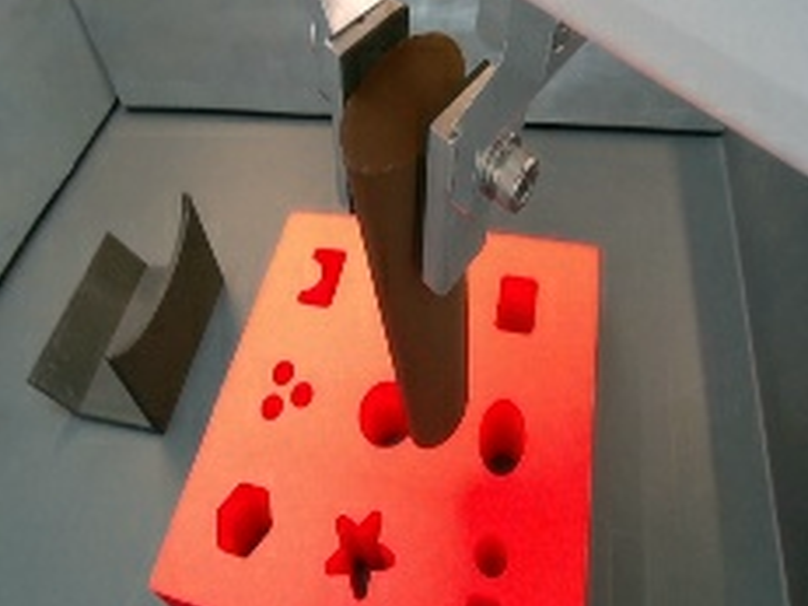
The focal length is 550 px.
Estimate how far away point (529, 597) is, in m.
0.27
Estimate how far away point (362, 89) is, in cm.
13.5
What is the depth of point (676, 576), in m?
0.31
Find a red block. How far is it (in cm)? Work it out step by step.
Position in the image: (309, 527)
Endpoints: (228, 380), (588, 508)
Apparent span = √((588 − 228)² + (508 − 380)²) = 382 px
Real span ≈ 22.6 cm
Distance = focal length × real span / apparent span = 550 × 22.6 / 382 = 32.5 cm
